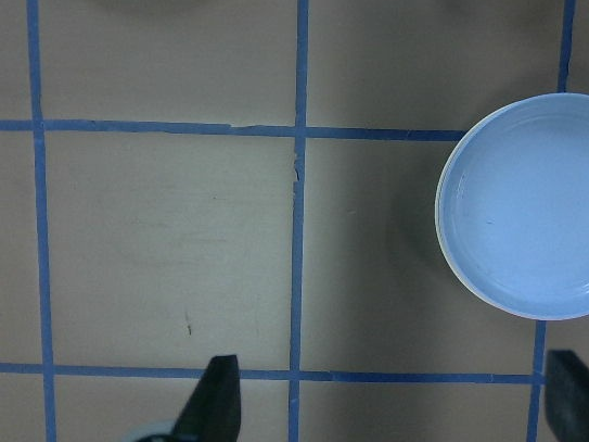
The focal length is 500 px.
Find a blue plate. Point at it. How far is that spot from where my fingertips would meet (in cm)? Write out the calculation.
Where the fingertips would meet: pixel (389, 364), depth ≈ 16.0 cm
Blue plate: pixel (555, 194), depth ≈ 47.6 cm
Forward = object depth - fingertip depth = 47.6 - 16.0 = 31.6 cm
Right of the fingertips ≈ 18.3 cm
Down from the fingertips ≈ -4.7 cm
Total distance = √(forward² + right² + down²) = √(31.6² + 18.3² + (-4.7)²) = 36.8 cm
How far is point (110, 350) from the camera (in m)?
0.49
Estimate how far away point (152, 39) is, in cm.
45.7
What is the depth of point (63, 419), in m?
0.50
